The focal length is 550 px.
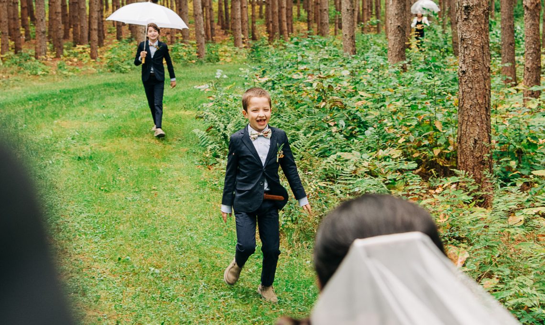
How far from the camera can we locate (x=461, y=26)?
25.5 feet

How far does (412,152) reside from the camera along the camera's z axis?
8.70 metres

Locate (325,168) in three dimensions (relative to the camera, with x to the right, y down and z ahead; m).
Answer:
(0.79, 0.09, 8.14)

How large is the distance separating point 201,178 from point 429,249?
857 centimetres

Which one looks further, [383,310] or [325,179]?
[325,179]

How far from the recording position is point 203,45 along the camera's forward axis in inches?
1024

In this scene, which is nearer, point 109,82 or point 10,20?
point 109,82

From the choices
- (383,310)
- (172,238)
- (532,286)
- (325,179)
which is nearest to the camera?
(383,310)

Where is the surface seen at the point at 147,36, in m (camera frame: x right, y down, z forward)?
(-2.51, -2.54, 11.08)

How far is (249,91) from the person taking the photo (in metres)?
5.29

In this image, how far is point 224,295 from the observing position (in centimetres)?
575

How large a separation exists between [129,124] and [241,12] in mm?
21274

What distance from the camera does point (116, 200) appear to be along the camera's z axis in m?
8.18

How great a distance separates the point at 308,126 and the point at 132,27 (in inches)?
1187

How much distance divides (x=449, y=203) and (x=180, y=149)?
6.14 meters

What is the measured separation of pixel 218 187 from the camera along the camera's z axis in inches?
359

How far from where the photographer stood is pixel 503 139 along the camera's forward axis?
8.49 m

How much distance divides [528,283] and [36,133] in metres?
9.77

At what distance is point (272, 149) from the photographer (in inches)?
210

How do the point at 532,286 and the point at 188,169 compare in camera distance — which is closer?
the point at 532,286

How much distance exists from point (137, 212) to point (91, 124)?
5.35m

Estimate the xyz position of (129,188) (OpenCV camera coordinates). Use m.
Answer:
(-2.28, 0.41, 8.79)

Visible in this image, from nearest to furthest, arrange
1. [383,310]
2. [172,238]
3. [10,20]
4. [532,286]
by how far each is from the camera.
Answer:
[383,310] < [532,286] < [172,238] < [10,20]
